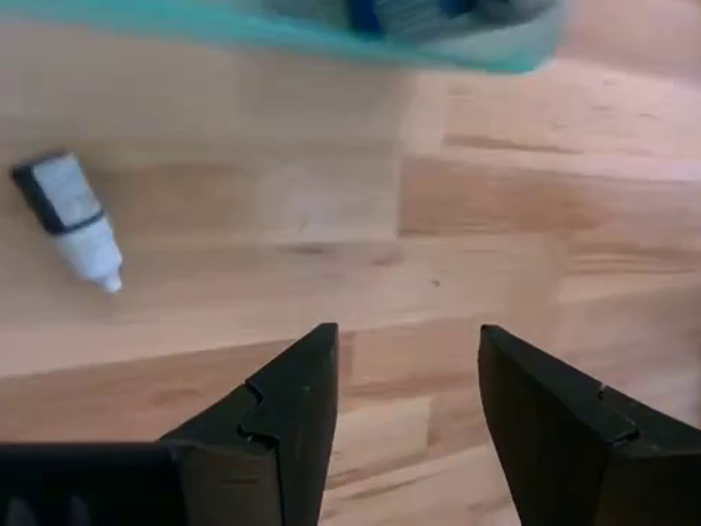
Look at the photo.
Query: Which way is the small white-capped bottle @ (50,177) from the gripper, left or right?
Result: To bring the tool in line with the small white-capped bottle @ (50,177), nudge it left.
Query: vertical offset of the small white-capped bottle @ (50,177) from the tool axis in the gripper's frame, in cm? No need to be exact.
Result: The end-effector-frame vertical offset from the gripper line to the small white-capped bottle @ (50,177) comes out to 3 cm up.
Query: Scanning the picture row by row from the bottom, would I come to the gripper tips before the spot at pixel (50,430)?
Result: No.
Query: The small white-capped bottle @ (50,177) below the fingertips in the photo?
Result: No.
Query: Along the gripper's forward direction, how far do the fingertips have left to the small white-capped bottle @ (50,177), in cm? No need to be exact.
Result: Along the gripper's pointing direction, the small white-capped bottle @ (50,177) lies ahead of the fingertips by 5 cm.
